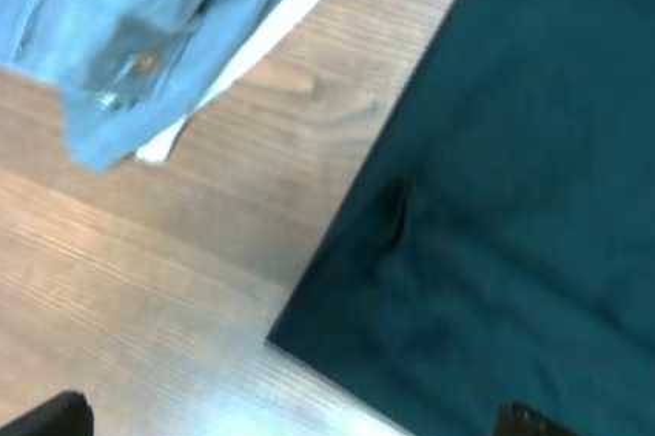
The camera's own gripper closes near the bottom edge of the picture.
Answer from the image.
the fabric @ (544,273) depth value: 27.8 cm
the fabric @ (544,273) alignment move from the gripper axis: 14.0 cm to the right, 6.6 cm down
